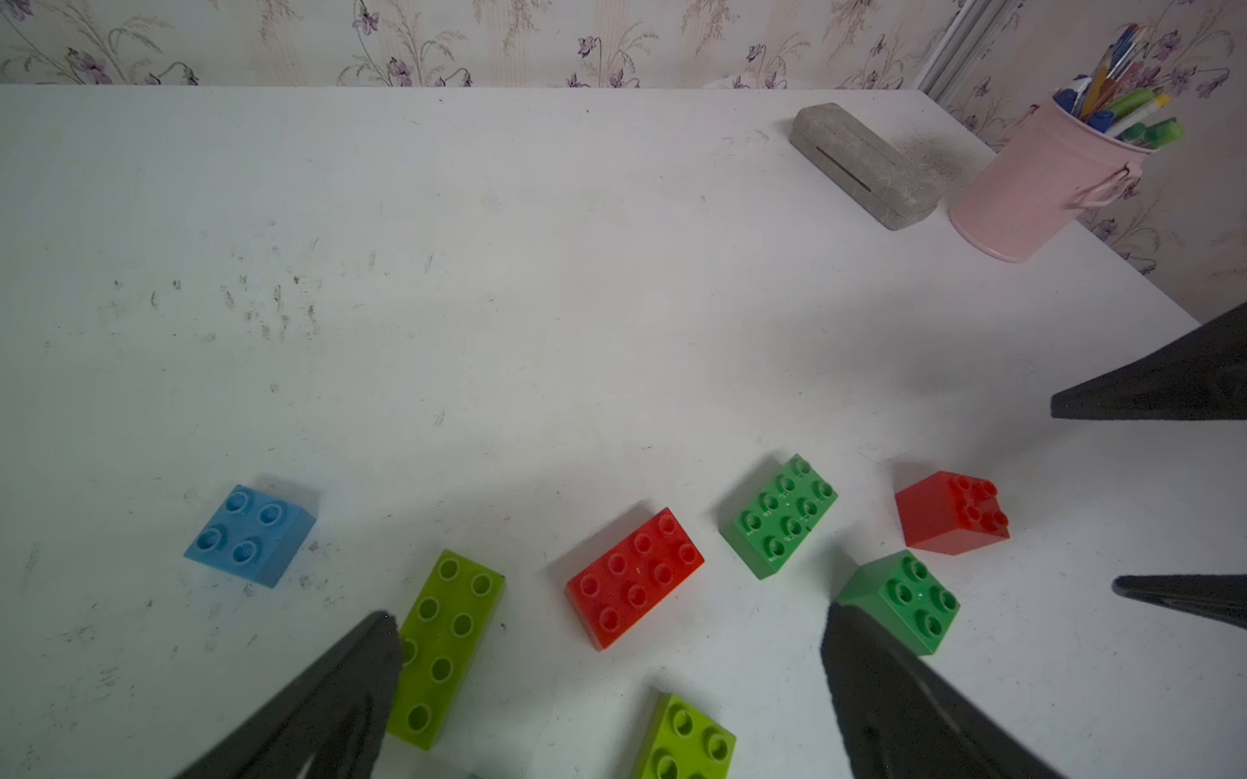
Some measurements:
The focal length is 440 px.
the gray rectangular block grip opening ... 0.066 metres.
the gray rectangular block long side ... 0.168 metres.
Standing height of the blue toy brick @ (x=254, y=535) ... 0.024 metres.
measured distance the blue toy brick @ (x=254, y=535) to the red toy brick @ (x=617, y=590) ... 0.161 metres.
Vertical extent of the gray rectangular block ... 0.034 metres.
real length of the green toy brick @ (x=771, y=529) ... 0.064 metres.
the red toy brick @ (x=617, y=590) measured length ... 0.063 metres.
